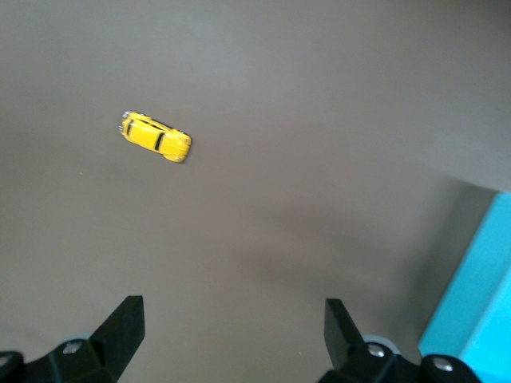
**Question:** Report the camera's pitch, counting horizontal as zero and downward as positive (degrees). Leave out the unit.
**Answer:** 77

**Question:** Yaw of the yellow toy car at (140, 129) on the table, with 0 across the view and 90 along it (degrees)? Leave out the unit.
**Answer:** 29

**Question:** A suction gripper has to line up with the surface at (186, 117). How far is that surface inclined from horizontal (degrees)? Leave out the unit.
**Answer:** 0

